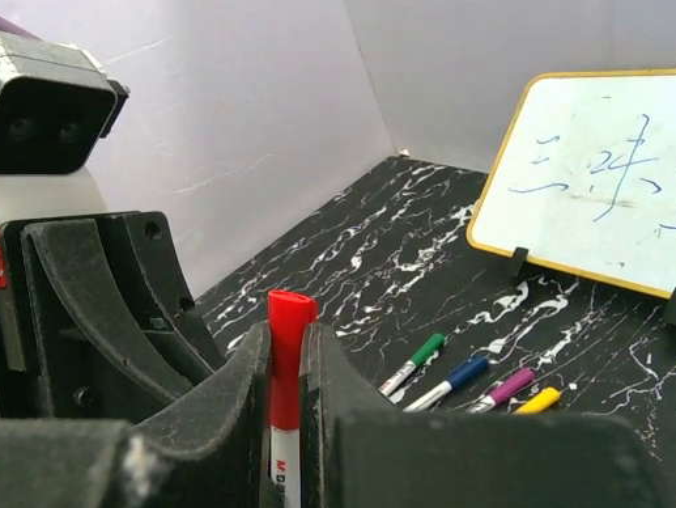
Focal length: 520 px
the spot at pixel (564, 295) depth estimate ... 511 mm.
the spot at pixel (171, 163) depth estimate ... 718 mm.
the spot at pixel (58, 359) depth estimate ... 167 mm.
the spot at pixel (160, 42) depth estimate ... 668 mm.
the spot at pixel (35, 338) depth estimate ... 165 mm.
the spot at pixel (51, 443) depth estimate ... 31 mm.
